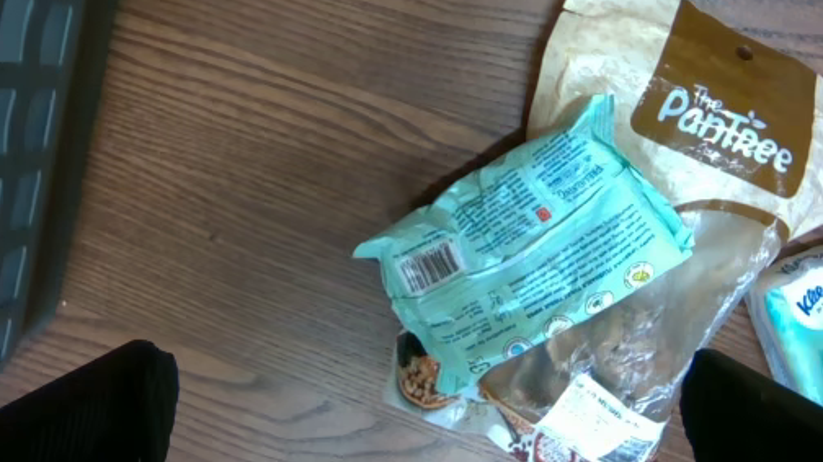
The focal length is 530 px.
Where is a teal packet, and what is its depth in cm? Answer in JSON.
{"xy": [549, 232], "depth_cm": 21.5}
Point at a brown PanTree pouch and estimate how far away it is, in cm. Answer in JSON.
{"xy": [742, 133], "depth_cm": 20.6}
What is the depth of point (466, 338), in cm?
22.5
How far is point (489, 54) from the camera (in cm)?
25.0
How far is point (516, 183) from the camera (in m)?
0.218
